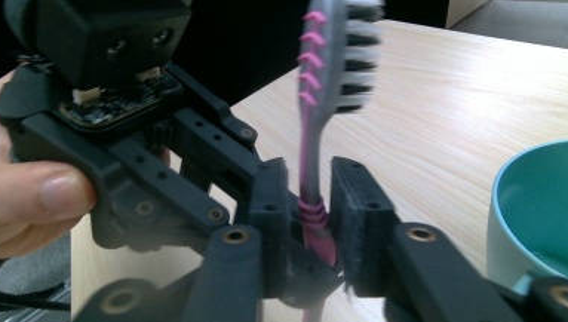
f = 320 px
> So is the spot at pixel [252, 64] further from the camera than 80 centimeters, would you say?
Yes
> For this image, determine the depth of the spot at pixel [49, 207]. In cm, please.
10.9
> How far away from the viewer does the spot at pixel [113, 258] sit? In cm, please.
35.3
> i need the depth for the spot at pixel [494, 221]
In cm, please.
15.4
